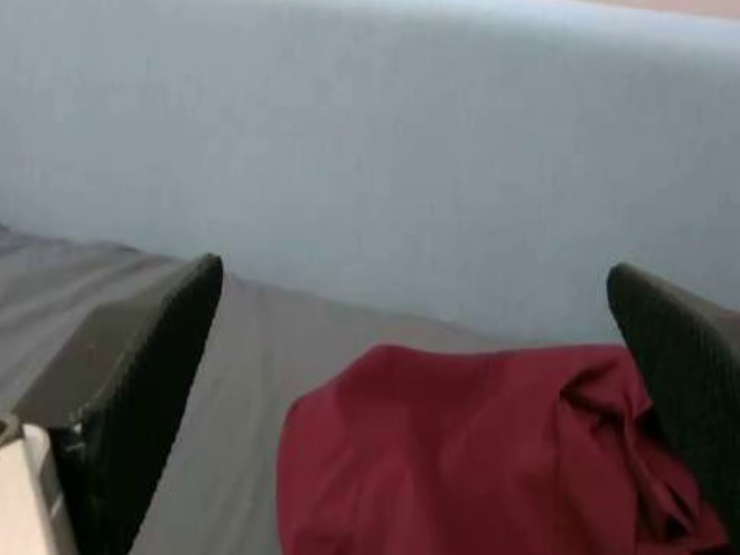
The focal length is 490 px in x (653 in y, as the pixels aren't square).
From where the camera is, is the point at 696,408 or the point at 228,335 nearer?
the point at 696,408

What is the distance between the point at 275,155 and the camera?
652mm

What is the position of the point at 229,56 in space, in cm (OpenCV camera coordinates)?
(-18.1, -21.3, 63.2)

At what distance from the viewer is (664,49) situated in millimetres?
519

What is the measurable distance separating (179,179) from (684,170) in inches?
25.24

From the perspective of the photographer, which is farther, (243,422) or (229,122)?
(229,122)

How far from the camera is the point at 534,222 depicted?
596 millimetres

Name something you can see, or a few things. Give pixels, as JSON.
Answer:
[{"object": "red garment", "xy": [486, 490]}]

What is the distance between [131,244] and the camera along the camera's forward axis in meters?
0.74

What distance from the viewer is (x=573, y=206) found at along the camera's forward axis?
0.58 m

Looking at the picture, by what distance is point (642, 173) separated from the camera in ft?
1.81

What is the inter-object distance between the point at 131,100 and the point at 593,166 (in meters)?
0.61

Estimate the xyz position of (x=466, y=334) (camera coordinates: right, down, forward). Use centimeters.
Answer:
(12.0, 5.3, 61.1)

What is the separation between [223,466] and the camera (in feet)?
1.36

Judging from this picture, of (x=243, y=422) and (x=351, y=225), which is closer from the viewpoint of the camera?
(x=243, y=422)

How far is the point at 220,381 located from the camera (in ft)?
1.60

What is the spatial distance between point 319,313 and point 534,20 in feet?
1.16

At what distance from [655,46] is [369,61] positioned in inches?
12.48
